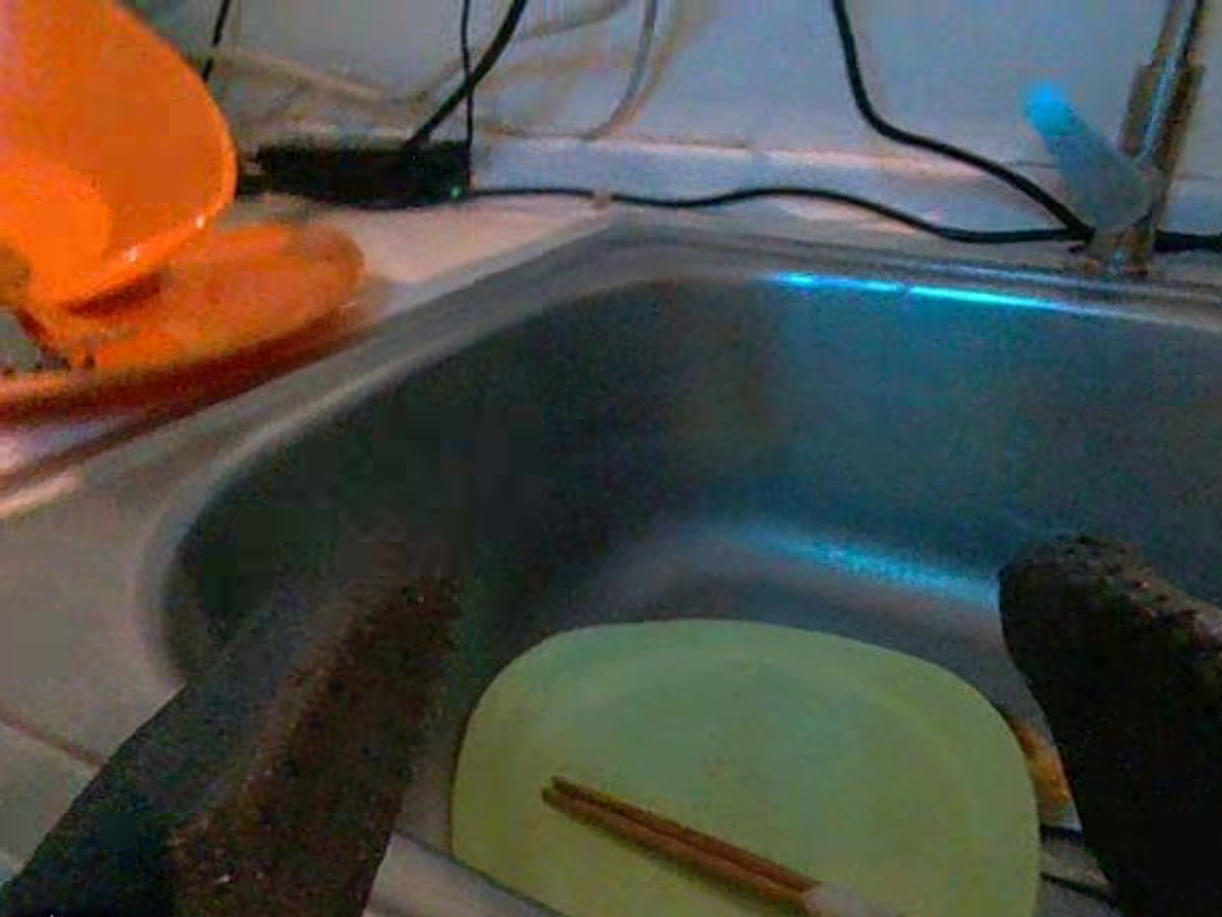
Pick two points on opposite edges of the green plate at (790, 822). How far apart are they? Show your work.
Actual span ≈ 22.7 cm
Opposite edges: (464, 738), (1038, 886)
Span in the image = sqrt((1038 - 464)^2 + (886 - 738)^2) = 593 px
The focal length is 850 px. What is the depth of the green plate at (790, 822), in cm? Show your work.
Distance = focal length * actual span / span in the image = 850 * 22.7 / 593 = 32.5 cm
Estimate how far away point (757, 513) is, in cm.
46.7
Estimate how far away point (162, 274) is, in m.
0.35
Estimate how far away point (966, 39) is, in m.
0.42
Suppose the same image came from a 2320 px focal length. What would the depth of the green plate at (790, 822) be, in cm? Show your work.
Distance = focal length * actual span / span in the image = 2320 * 22.7 / 593 = 88.8 cm
